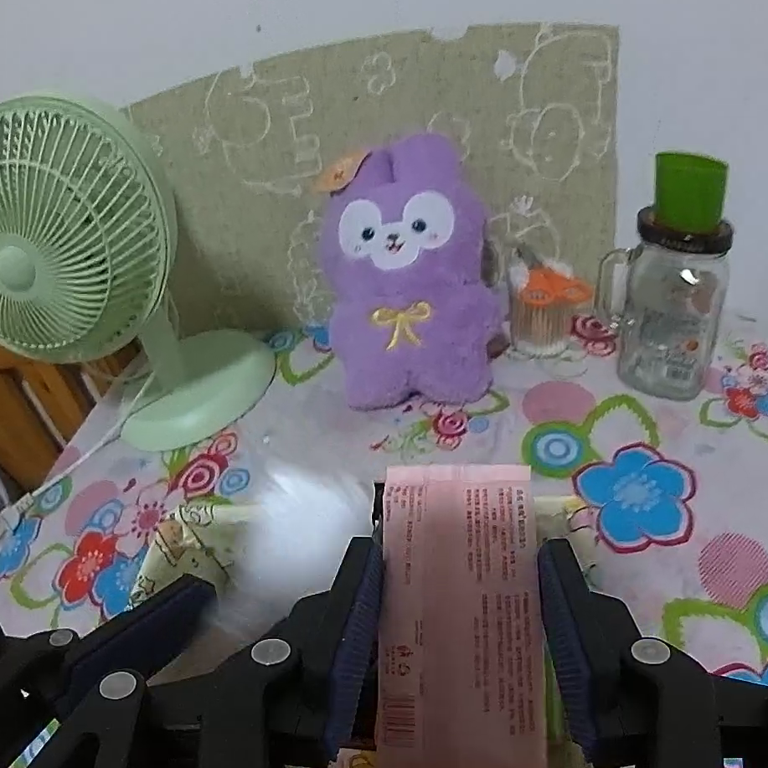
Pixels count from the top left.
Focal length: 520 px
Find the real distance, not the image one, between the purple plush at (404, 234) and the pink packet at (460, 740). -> 34.6 centimetres
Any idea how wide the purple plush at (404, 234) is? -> Approximately 11.9 centimetres.
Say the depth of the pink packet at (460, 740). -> About 9.8 centimetres from the camera.
